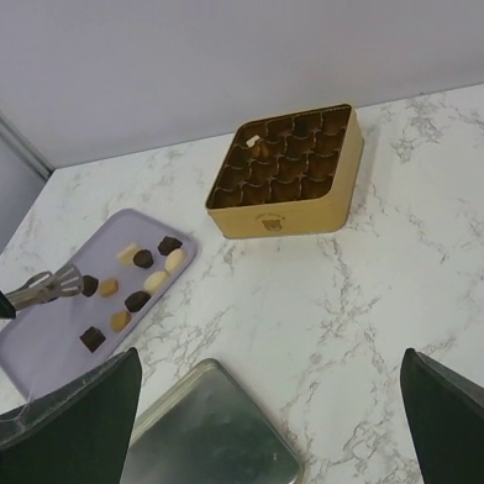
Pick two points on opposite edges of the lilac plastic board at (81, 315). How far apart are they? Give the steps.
True size ≈ 31.0 cm
Edges: (16, 386), (166, 225)
Size in the image = √((166 − 16)² + (386 − 225)²) = 220 px
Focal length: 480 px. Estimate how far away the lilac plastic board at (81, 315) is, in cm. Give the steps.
Depth = focal length × true size ÷ size in the image = 480 × 31.0 ÷ 220 = 67.6 cm
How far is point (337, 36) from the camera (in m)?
0.67
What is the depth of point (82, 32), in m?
0.75
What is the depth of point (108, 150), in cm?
95.3
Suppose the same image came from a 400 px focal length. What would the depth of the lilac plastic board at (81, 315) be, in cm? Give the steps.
Depth = focal length × true size ÷ size in the image = 400 × 31.0 ÷ 220 = 56.4 cm
